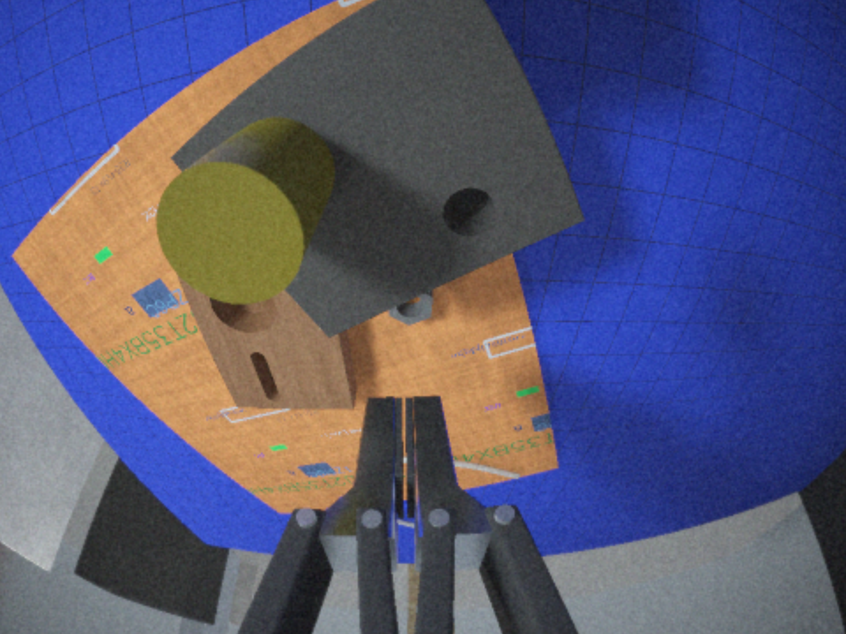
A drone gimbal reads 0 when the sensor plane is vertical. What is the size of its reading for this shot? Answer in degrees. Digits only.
51
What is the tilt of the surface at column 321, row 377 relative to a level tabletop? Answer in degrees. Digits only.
0
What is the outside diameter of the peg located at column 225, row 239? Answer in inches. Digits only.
1.0
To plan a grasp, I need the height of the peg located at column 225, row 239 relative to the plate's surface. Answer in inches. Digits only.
1.2
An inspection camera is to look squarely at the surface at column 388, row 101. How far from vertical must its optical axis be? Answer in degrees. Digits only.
0
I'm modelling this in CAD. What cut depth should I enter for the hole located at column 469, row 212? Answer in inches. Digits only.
0.4
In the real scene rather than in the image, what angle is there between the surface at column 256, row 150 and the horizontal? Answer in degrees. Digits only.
90
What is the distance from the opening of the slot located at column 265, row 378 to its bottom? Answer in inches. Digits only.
0.5
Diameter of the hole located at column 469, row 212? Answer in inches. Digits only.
0.5
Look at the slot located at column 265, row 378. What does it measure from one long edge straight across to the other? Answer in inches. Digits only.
0.3
